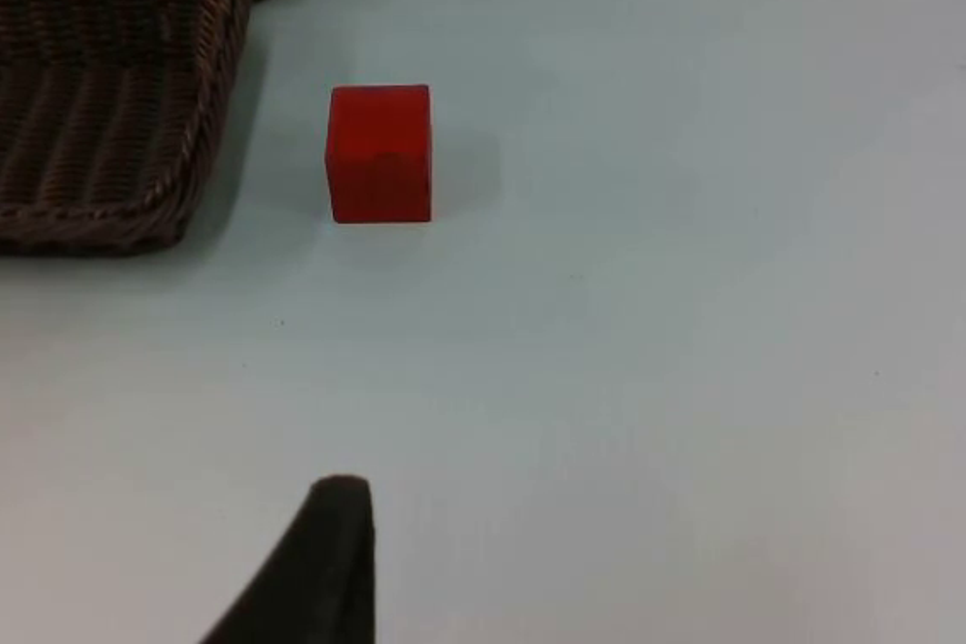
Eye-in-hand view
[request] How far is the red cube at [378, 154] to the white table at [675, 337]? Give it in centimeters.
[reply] 15.9 cm
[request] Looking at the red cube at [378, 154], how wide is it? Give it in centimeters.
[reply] 4.9 cm
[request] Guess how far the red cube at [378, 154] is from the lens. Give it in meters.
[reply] 0.482 m
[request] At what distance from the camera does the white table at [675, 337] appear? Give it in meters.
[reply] 0.468 m
